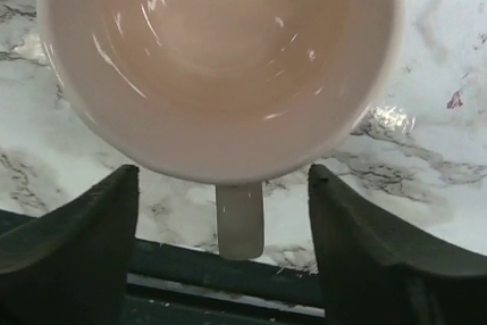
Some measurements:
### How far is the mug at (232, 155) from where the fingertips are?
That's about 1.1 in.

